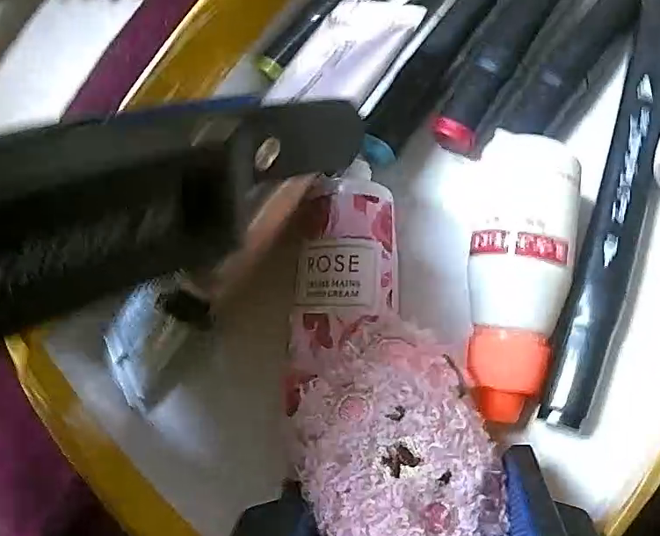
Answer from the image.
the depth at pixel 39,517 in centimeters? Digits only. Answer: 17.4
the depth at pixel 427,259 in centimeters? Digits only. Answer: 14.7
the depth at pixel 628,126 in centimeters? Digits only. Answer: 12.4
the depth at pixel 121,93 in centimeters? Digits only. Answer: 25.7
the depth at pixel 326,113 in centimeters? Digits only. Answer: 12.5
